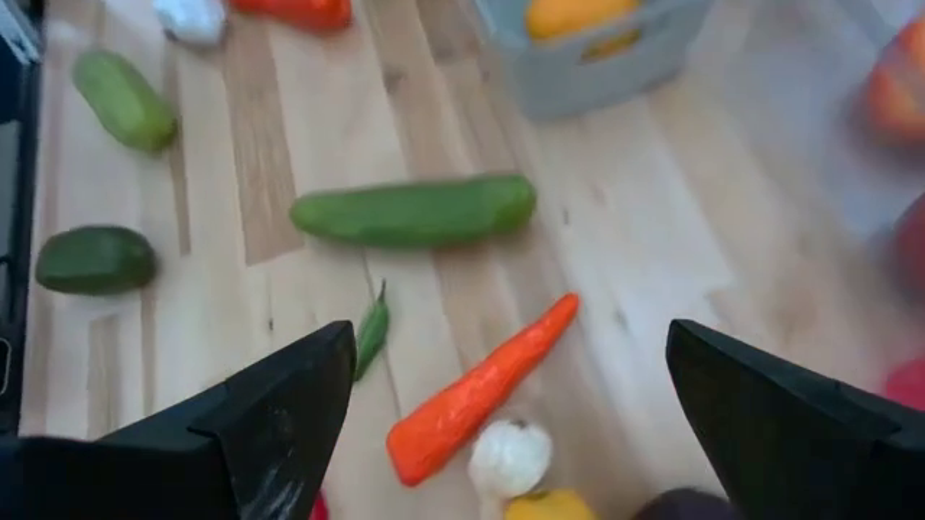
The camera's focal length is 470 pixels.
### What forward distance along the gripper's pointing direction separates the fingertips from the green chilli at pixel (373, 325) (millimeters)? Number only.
171

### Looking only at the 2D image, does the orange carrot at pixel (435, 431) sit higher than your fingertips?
no

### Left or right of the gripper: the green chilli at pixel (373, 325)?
left

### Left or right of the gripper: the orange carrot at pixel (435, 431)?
left

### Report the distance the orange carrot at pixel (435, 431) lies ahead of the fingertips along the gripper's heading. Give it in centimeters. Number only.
10.8

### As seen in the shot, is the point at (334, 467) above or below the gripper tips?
below

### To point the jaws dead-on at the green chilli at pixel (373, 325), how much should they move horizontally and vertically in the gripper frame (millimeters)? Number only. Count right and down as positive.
(-70, 88)

